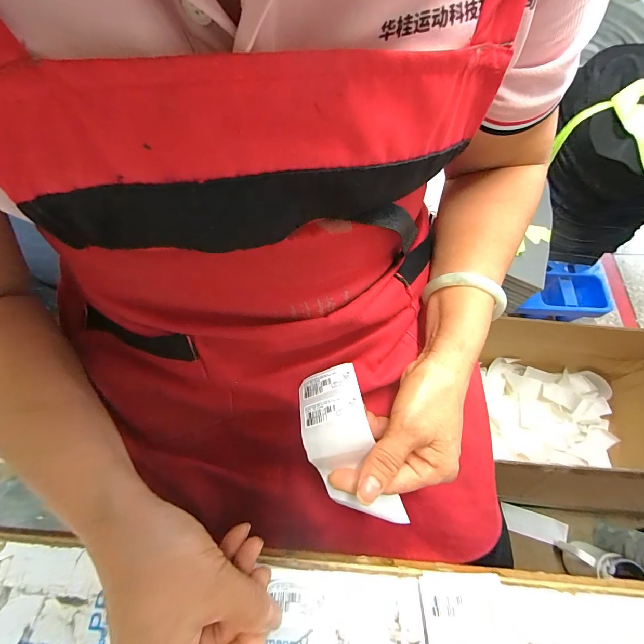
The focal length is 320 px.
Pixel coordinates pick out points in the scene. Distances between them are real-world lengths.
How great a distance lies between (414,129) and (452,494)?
0.37 meters

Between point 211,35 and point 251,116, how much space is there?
0.115 ft

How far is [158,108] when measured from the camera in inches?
5.09

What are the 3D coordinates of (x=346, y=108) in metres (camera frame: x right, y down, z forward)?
(0.012, -0.104, 0.149)

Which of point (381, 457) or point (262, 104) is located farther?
point (381, 457)

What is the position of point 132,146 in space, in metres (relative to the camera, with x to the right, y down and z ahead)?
(-0.082, -0.076, 0.135)

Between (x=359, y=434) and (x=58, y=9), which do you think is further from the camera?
(x=359, y=434)

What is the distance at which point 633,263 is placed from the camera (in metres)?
1.11

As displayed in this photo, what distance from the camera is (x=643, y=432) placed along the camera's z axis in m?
0.81

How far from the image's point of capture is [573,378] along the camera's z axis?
0.93 m

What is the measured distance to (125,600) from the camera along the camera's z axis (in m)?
0.17

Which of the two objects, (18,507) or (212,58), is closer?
(212,58)

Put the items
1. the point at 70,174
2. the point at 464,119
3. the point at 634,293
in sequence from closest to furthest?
1. the point at 70,174
2. the point at 464,119
3. the point at 634,293

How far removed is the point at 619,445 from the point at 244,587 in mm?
1108

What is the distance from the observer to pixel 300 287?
238 millimetres

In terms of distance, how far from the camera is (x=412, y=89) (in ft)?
0.51

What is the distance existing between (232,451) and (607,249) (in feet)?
3.82

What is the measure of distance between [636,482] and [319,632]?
79.2 centimetres

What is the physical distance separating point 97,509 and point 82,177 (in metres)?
0.18

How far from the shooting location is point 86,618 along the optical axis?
0.779ft

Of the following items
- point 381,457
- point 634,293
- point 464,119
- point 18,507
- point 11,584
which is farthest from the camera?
point 634,293

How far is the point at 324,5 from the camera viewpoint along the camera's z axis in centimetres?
12.9

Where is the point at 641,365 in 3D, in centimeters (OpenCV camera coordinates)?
(79.7, 10.6, 79.2)
